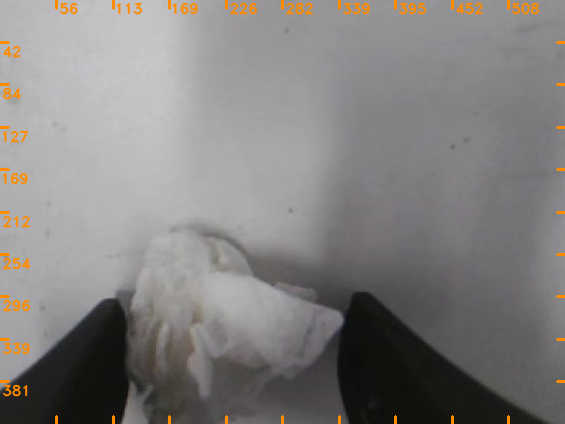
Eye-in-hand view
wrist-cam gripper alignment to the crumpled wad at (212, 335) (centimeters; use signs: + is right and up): (-0.5, 0.9)
